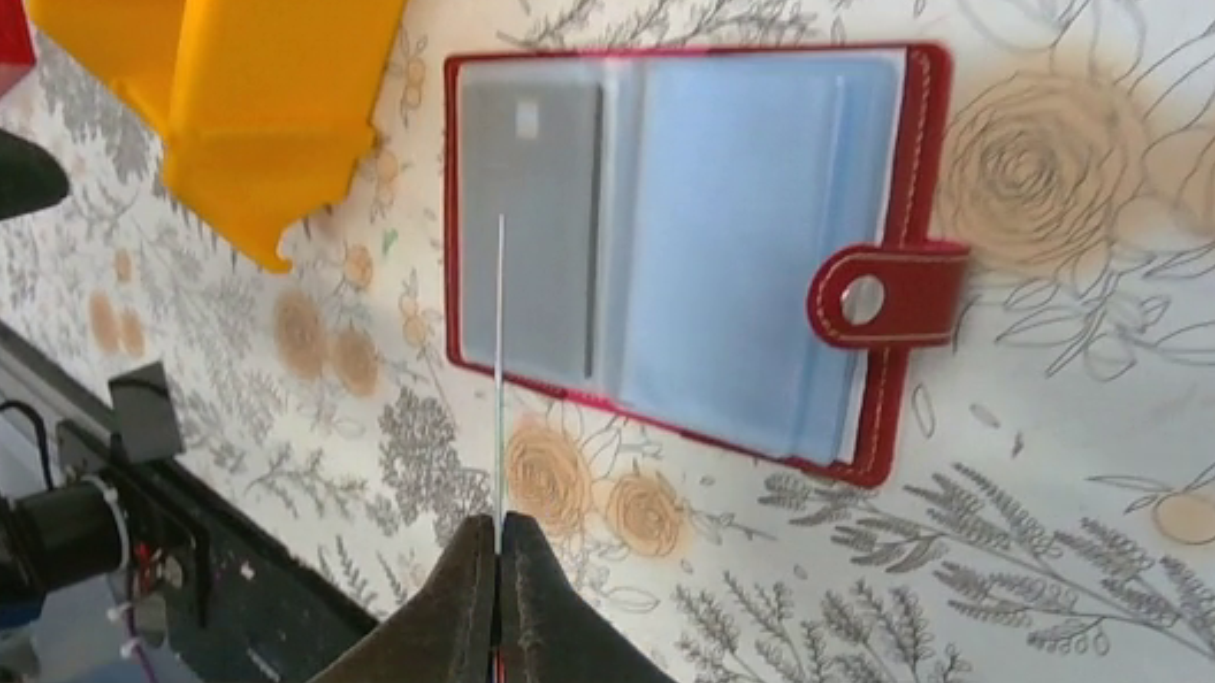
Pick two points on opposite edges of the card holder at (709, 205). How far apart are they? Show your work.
Actual size: about 10.0 cm
Edge pixels: (706, 54), (706, 440)
Apparent size = 440 - 54 = 386 px
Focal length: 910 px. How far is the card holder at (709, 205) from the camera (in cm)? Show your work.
Depth = focal length * actual size / apparent size = 910 * 10.0 / 386 = 23.6 cm
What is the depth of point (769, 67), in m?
0.21
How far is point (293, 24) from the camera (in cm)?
27.3
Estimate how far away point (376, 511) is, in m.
0.39
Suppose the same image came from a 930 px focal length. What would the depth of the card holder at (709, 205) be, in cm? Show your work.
Depth = focal length * actual size / apparent size = 930 * 10.0 / 386 = 24.1 cm
